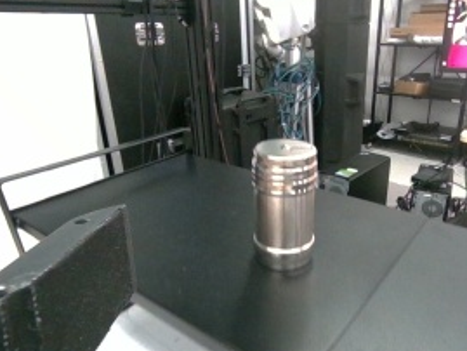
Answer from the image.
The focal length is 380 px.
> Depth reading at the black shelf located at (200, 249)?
about 27.8 centimetres
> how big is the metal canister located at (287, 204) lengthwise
about 8.7 centimetres
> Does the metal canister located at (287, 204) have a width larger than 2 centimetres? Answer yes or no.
yes
